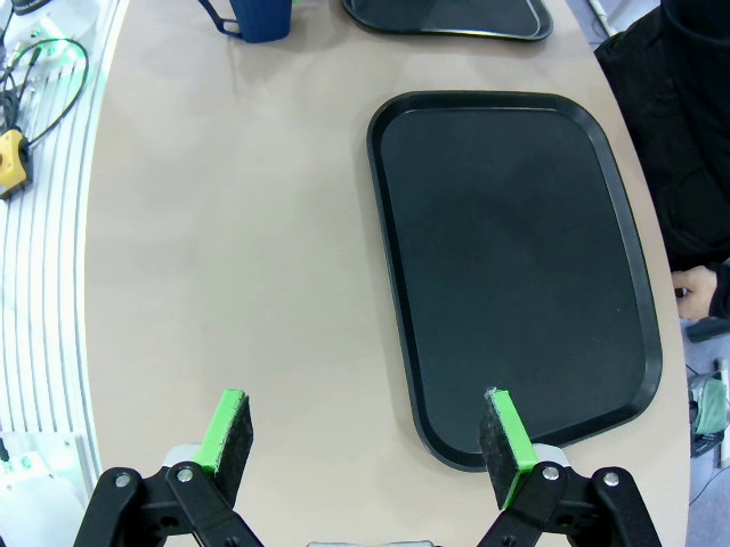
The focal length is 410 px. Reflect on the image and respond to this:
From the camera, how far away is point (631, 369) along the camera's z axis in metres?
0.348

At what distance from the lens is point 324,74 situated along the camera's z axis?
379mm

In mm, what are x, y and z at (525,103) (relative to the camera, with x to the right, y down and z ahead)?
(167, -190, 389)

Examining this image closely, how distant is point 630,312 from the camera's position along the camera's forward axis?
35.9cm

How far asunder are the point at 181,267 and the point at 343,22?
314 mm

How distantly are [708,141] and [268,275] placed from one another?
1.584ft

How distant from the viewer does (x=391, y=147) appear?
14.43 inches

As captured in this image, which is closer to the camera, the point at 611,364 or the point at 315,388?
the point at 315,388

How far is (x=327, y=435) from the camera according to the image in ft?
1.038

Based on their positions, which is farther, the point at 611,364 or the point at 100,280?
the point at 611,364

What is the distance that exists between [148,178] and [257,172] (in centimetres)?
10.8

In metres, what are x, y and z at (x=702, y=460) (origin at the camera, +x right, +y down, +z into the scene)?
(1.397, 0.750, 1.190)

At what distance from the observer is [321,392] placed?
32.2 centimetres

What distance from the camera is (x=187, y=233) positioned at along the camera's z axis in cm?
33.7

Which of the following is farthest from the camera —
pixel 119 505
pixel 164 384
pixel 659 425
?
pixel 659 425

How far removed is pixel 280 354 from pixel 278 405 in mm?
41

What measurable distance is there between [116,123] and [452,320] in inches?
15.19

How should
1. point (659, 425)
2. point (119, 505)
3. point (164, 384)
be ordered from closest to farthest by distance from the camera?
point (119, 505) → point (164, 384) → point (659, 425)

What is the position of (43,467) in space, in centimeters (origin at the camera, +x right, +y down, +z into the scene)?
(-42.3, 24.3, 37.8)

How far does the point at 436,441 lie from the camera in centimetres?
31.5

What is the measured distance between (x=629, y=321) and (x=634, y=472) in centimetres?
16.0

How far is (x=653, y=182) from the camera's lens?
0.415 meters
